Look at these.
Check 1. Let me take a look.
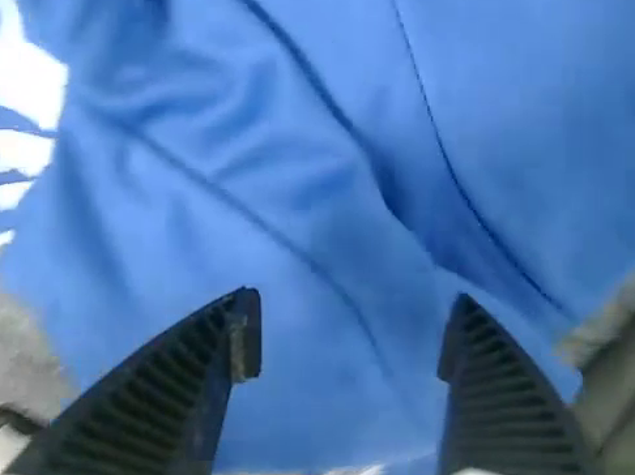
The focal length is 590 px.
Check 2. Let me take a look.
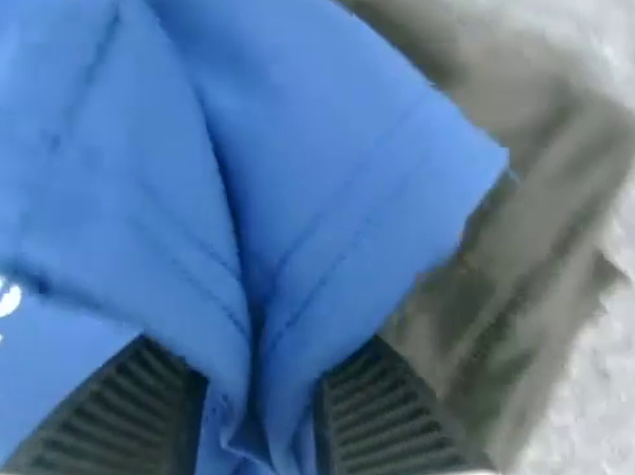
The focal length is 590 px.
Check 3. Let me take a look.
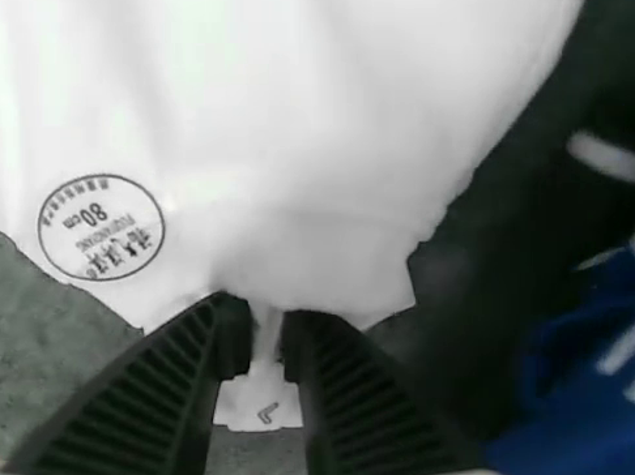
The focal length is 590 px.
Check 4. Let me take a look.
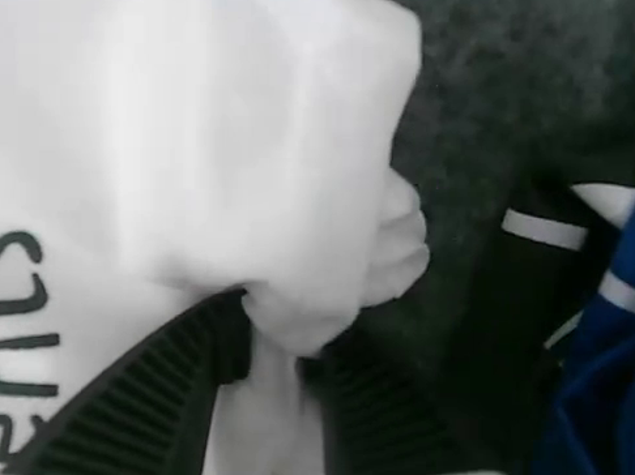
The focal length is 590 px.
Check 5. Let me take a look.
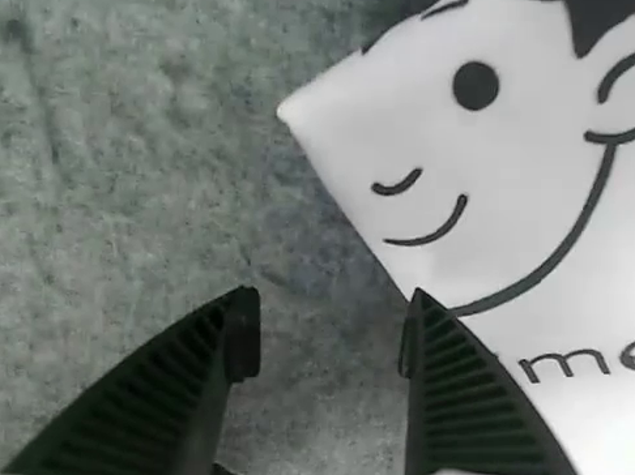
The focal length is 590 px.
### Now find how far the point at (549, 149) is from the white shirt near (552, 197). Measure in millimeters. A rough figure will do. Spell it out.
Eleven millimetres

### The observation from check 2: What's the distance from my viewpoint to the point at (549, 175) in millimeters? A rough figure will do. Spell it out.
One hundred fifty-two millimetres

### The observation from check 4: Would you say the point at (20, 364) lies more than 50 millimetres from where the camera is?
Yes

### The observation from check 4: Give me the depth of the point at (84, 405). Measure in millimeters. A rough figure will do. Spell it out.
Ninety-one millimetres

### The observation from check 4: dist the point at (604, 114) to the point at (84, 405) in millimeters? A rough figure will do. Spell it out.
One hundred sixteen millimetres

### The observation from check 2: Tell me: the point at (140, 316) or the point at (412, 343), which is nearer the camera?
The point at (140, 316)

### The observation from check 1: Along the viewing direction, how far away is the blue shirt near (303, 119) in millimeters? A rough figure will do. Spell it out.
One hundred fifty-nine millimetres

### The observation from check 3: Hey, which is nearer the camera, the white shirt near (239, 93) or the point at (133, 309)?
The white shirt near (239, 93)

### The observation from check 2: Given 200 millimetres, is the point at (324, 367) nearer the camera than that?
Yes

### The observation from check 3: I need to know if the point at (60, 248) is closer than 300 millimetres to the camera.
Yes

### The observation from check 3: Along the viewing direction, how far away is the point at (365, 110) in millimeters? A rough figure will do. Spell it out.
One hundred fifteen millimetres

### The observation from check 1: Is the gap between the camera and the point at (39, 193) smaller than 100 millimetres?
No

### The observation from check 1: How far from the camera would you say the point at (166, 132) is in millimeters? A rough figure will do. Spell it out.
One hundred fifty-eight millimetres

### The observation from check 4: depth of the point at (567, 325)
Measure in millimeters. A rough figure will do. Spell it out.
One hundred twenty-five millimetres

